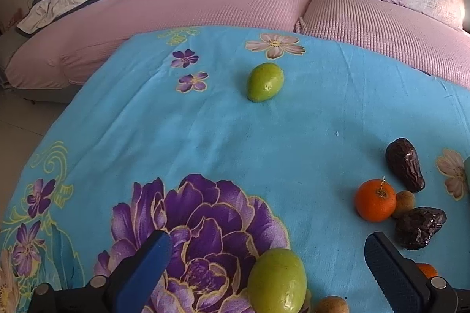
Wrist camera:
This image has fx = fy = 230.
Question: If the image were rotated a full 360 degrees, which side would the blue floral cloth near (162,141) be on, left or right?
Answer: left

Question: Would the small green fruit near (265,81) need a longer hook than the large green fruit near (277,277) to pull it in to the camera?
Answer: yes

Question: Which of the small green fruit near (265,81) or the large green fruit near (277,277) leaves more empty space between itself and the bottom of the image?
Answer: the small green fruit

